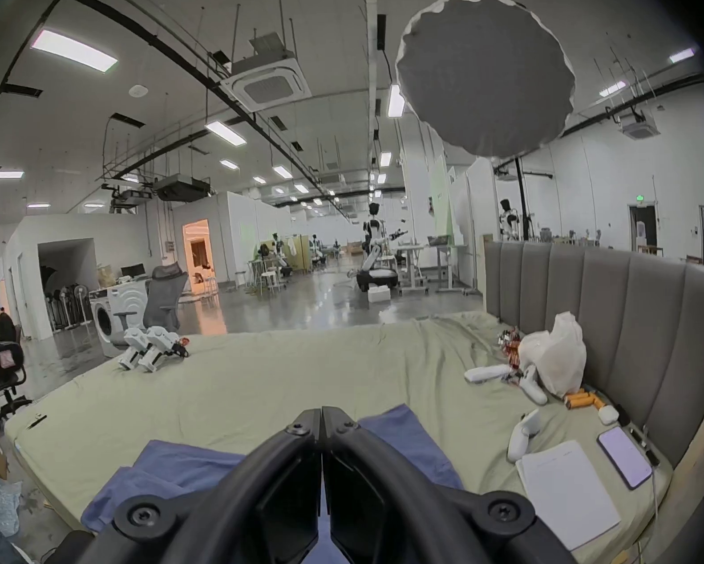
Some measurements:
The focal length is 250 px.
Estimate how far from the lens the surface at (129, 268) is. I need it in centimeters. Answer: 538 centimeters.
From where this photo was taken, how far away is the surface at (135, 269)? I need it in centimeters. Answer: 557 centimeters.
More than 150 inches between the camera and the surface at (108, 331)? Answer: No.
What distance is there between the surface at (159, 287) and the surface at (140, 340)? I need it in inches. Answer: 56 inches.
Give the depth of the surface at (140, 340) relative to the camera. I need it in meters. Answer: 0.91 meters.
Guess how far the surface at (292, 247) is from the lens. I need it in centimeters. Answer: 756 centimeters.
